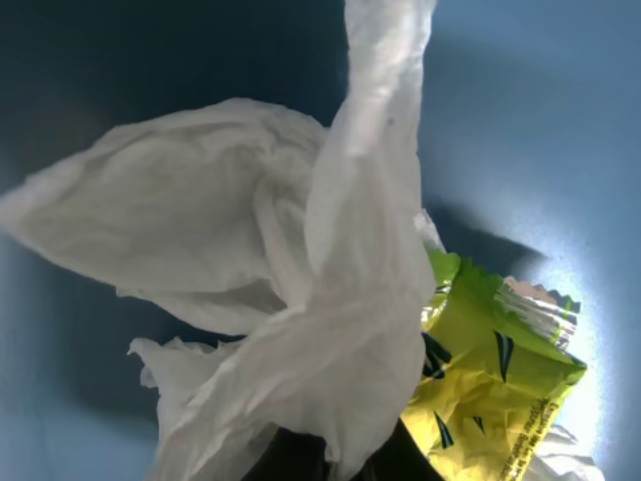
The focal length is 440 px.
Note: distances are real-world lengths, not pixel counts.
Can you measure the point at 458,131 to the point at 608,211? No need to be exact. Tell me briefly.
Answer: The distance is about 4 centimeters.
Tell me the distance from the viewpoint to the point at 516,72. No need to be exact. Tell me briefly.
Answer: Depth: 9 centimeters.
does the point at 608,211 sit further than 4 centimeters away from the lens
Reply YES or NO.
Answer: YES.
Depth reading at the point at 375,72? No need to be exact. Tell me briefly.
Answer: Looks like 8 centimeters.
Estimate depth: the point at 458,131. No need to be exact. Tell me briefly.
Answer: Maybe 9 centimeters.
